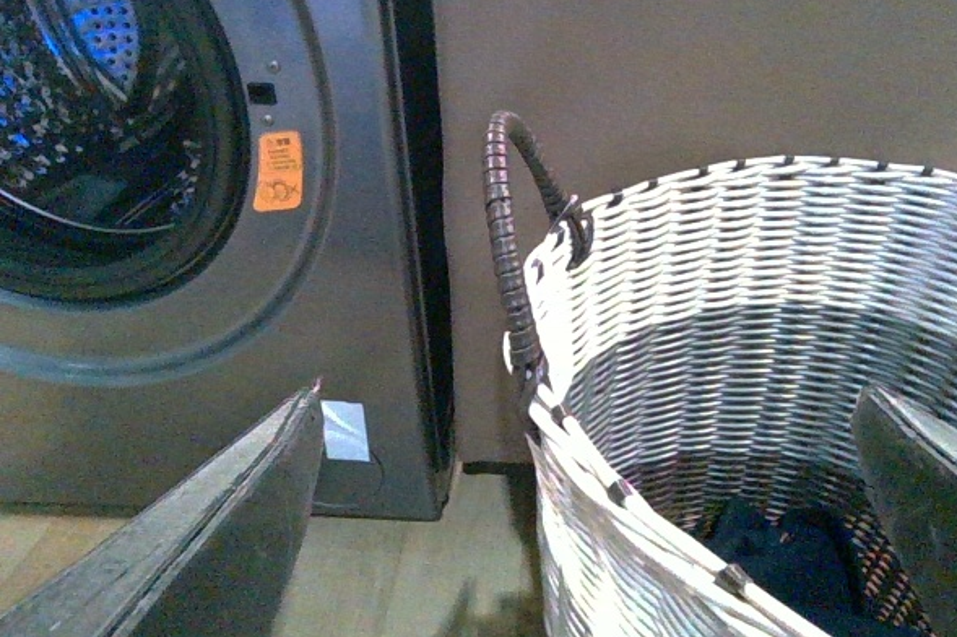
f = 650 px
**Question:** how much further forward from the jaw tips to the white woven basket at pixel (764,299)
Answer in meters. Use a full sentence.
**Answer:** To be level with the white woven basket at pixel (764,299), the gripper must still advance 0.340 metres.

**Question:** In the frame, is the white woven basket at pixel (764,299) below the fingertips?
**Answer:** No.

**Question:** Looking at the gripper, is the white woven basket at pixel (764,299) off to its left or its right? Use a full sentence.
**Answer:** Compared with the jaws, the white woven basket at pixel (764,299) is off to the right.

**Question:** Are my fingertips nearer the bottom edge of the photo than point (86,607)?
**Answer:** No.

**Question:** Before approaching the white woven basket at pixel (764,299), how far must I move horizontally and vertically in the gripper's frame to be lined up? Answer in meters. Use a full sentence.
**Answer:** In the tool frame, pointing the fingers straight at the white woven basket at pixel (764,299) calls for a shift of 0.179 metres to the right and 0.209 metres down.

